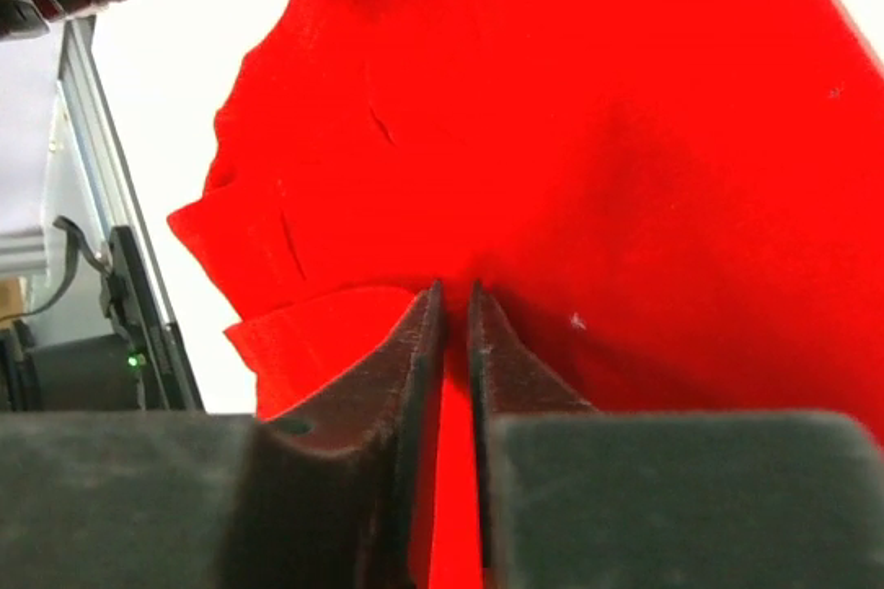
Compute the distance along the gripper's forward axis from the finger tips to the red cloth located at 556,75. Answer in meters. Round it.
roughly 0.02 meters
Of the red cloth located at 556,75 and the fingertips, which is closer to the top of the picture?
the red cloth located at 556,75
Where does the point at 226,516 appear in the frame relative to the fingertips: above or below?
below
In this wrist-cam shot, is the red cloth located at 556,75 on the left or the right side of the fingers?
right
